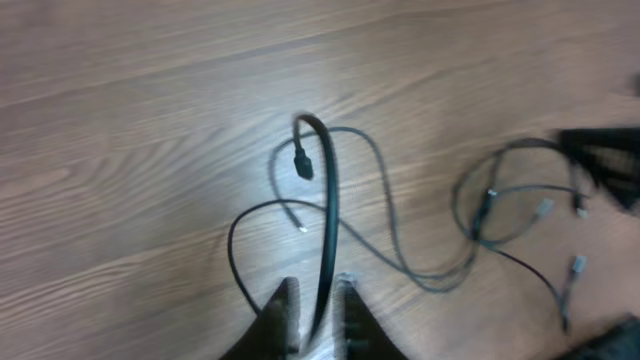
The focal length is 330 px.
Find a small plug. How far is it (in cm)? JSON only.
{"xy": [301, 160], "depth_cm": 44.7}
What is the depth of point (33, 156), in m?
0.375
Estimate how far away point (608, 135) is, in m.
0.229
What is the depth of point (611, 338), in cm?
52.1
